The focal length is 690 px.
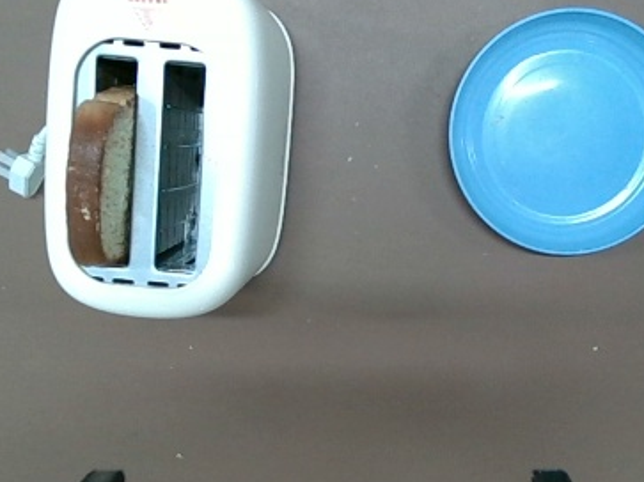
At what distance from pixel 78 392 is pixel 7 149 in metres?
0.218

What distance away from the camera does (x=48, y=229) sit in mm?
435

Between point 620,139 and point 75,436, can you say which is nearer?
point 620,139

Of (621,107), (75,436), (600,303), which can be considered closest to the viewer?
(621,107)

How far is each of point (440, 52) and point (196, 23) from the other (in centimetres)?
23.0

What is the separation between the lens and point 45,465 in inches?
24.98

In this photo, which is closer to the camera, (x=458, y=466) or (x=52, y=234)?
(x=52, y=234)

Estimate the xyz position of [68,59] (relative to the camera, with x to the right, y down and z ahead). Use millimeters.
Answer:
(-149, -108, 415)

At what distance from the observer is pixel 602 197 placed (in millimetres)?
555

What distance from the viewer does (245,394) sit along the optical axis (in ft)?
2.008

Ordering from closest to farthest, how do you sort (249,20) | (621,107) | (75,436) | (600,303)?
(249,20) < (621,107) < (600,303) < (75,436)

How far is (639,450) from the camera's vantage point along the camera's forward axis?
23.44 inches

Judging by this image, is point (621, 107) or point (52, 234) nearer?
point (52, 234)

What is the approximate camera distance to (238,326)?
604 millimetres

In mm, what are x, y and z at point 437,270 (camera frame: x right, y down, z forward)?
(99, 25, 584)

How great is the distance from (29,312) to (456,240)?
1.227 feet

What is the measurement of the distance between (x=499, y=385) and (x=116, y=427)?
34.0cm

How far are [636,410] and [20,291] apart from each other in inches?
21.55

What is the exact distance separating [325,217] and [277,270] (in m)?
0.062

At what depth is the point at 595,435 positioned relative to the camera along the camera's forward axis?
596 millimetres

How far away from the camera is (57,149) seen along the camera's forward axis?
16.65 inches

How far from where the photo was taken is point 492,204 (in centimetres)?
55.8

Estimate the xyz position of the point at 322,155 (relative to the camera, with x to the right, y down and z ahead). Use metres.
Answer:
(0.001, -0.072, 0.577)
